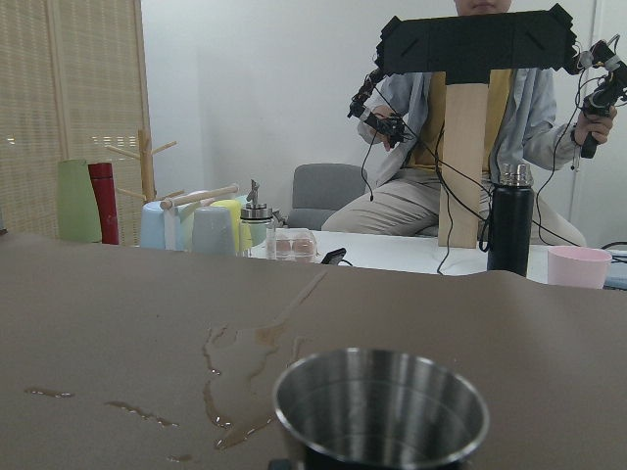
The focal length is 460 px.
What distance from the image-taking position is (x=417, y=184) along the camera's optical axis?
1531mm

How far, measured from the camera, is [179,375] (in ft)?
1.105

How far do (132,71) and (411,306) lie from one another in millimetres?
1738

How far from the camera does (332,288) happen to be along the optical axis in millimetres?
525

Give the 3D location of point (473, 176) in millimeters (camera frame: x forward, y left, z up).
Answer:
(1101, -385, 147)

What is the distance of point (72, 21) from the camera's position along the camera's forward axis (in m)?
1.530

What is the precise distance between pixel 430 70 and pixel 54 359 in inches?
39.66

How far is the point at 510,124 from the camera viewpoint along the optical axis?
1478mm

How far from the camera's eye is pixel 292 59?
2454 millimetres

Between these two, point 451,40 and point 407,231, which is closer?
point 451,40

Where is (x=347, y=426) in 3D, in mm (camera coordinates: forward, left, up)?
(158, -11, -65)

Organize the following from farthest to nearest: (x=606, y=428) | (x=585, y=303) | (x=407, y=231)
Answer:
(x=407, y=231) → (x=585, y=303) → (x=606, y=428)

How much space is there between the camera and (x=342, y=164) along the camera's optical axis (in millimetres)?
2411

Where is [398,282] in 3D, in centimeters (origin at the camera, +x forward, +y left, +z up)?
(54.8, -10.1, -5.4)

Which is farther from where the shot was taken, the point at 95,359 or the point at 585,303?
the point at 585,303

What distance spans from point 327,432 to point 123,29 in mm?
1961

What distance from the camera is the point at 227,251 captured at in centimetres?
73.2

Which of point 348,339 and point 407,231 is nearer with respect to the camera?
point 348,339

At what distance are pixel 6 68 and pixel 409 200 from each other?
126.9 cm

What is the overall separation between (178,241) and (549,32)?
900 mm

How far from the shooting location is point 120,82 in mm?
1763

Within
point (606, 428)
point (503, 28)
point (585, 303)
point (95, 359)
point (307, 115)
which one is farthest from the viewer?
point (307, 115)

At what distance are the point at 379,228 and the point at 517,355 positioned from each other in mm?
1049
